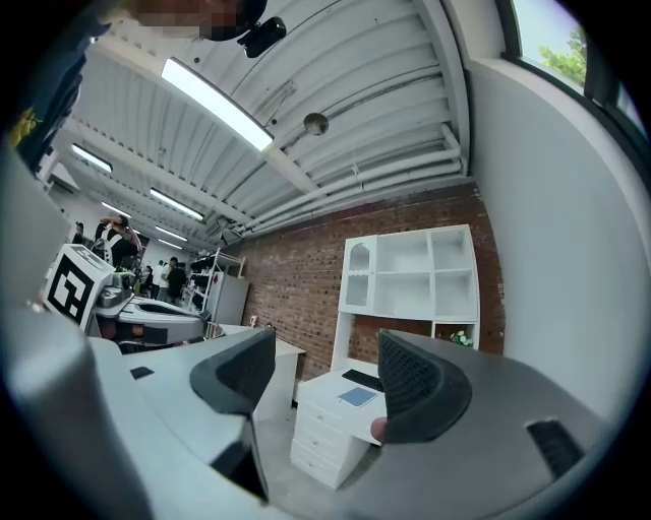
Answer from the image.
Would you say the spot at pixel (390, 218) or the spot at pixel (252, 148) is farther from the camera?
the spot at pixel (390, 218)
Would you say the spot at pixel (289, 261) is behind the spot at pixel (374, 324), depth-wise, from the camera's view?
yep
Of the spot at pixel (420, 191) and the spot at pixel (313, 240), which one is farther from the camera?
the spot at pixel (313, 240)
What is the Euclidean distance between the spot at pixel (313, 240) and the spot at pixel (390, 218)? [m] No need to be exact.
approximately 1.1 m
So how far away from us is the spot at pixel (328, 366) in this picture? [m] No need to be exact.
approximately 1.4 m
